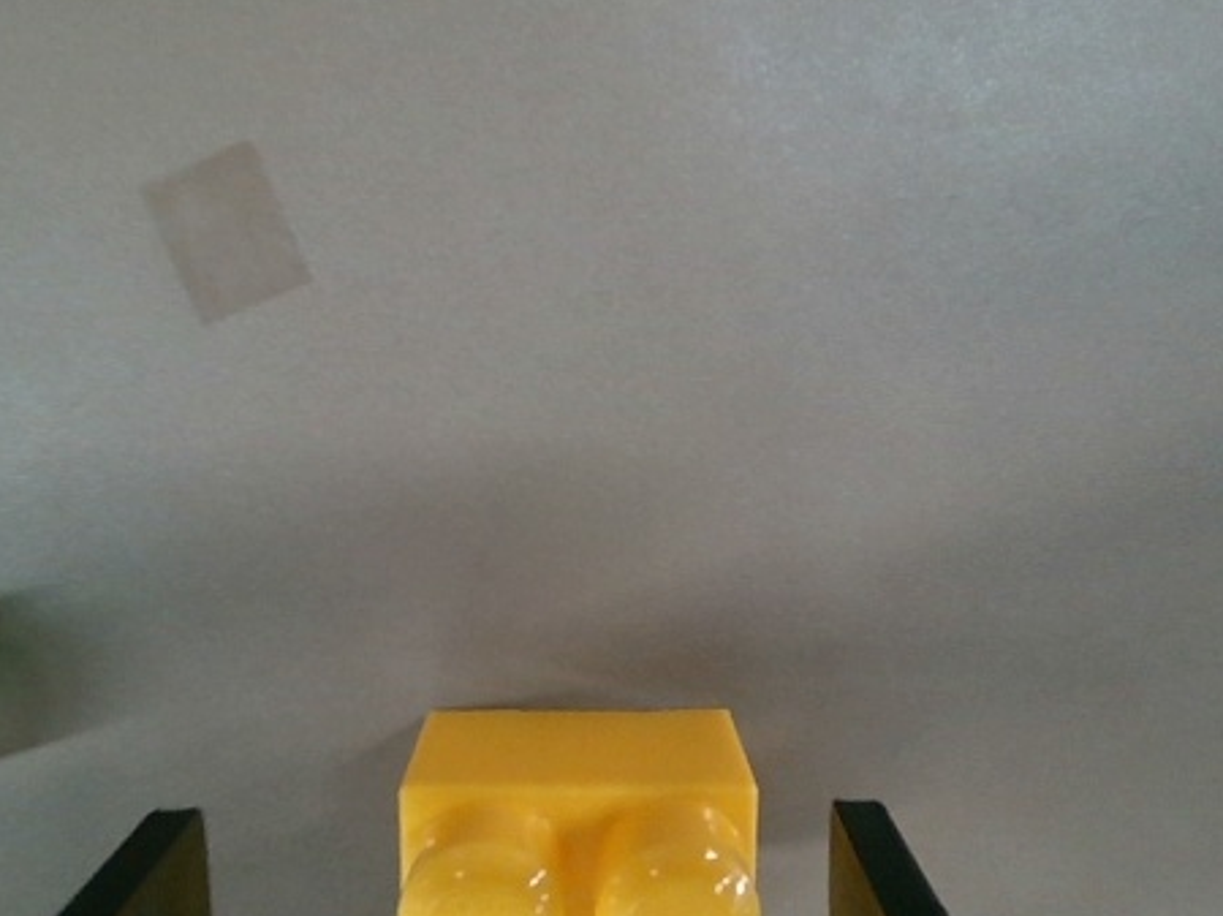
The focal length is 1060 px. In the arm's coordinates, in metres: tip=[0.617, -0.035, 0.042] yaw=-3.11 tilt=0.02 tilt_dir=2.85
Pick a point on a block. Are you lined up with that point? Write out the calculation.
Block: pixel (561, 830)
Going straight down, the gripper lands at: (530, 759)
Gap right in the picture ~ 0.006 m
Gap up in the picture ~ -0.009 m
Picture right, in the arm's axes = (cos(yaw), sin(yaw)) = (cos(-3.11), sin(-3.11)) = (-1.000, -0.032)
Picture up, in the arm's axes = (-sin(yaw), cos(yaw)) = (0.032, -1.000)
Move = gap right * picture right + gap up * picture up = 0.006 * (-1.000, -0.032) + (-0.009) * (0.032, -1.000) = (-0.006, 0.009) m
Target = tip + move = (0.617, -0.035) + (-0.006, 0.009) = (0.611, -0.026) m
Distance to move = sqrt((-0.006)**2 + 0.009**2) = 0.011 m
Lined up (within 0.02 m)? 0.011 < 0.02, so yes
